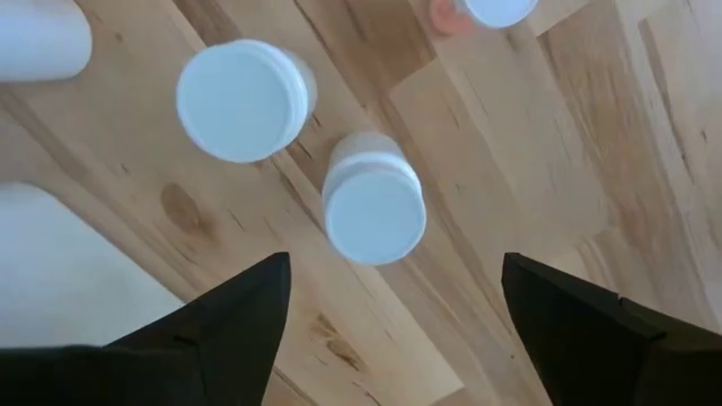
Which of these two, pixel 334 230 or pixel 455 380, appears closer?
pixel 334 230

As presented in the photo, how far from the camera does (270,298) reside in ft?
0.288

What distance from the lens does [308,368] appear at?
0.237 m

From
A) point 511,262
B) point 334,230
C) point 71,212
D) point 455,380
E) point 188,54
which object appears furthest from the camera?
point 455,380

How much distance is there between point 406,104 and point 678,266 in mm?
200

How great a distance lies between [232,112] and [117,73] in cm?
10.1

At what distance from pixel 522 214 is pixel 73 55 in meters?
0.230

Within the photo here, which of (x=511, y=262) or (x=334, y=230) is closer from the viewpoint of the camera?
(x=511, y=262)

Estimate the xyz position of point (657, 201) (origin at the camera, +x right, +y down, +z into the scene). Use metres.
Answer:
(0.167, -0.002, 0.209)

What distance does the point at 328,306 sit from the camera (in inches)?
8.70

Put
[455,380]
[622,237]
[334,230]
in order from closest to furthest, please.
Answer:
[334,230] → [622,237] → [455,380]

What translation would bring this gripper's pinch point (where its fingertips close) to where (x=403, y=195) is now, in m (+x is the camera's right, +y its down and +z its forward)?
(0.002, -0.021, 0.015)

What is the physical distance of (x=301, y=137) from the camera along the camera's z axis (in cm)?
18.5

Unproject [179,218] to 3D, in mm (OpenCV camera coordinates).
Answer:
(-100, 7, 196)

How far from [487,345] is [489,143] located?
0.134 metres

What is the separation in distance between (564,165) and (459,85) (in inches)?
2.92

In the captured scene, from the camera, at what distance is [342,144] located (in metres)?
0.173

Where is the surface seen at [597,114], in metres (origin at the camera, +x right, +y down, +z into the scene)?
(0.120, -0.047, 0.189)

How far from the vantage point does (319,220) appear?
20.1 centimetres

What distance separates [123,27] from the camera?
163 millimetres

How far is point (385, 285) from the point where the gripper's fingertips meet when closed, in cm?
11.3

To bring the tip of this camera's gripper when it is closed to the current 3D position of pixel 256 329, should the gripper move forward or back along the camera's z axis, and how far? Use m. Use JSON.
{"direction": "back", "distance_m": 0.028}

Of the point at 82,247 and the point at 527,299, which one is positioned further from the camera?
the point at 82,247

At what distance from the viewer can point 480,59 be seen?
17.6 centimetres

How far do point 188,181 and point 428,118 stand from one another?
0.417 feet

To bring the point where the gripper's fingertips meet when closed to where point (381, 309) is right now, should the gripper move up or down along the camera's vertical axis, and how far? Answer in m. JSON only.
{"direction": "down", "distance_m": 0.046}

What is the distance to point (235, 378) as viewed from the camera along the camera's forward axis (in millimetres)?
71
